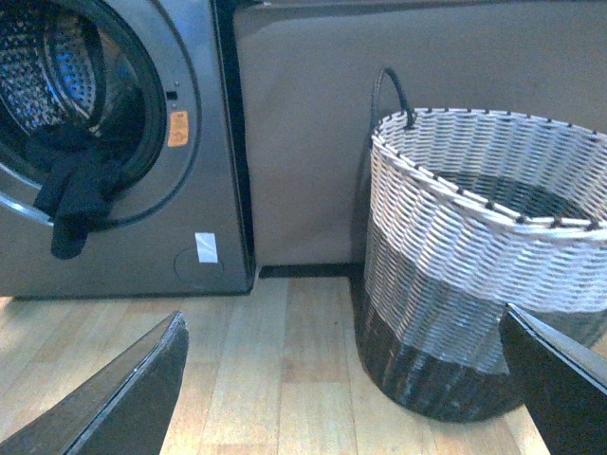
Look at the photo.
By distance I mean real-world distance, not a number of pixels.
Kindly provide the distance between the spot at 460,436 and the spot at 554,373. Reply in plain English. 26 inches or so.
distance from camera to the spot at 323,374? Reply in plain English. Somewhere near 29 inches.
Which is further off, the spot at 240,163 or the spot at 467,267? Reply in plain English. The spot at 240,163 is further.
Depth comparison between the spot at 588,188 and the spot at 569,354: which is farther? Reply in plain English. That would be the spot at 588,188.
